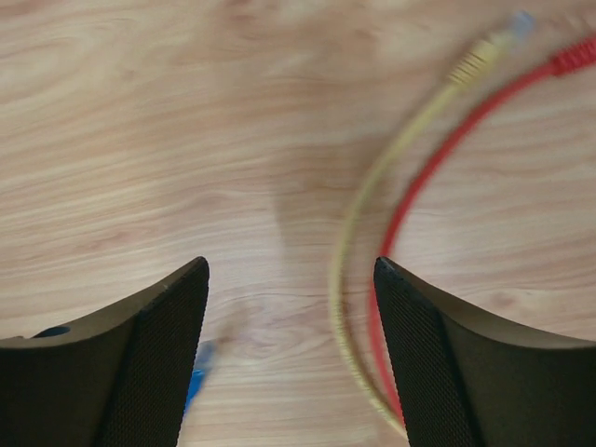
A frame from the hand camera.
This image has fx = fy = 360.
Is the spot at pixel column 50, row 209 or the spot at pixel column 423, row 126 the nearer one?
the spot at pixel column 423, row 126
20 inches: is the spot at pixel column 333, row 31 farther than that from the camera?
nope
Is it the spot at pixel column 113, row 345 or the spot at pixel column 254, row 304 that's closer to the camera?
the spot at pixel column 113, row 345
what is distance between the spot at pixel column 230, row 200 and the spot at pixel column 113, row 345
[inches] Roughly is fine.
6 inches
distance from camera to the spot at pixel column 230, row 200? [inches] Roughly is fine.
8 inches
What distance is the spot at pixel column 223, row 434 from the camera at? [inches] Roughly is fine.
9 inches
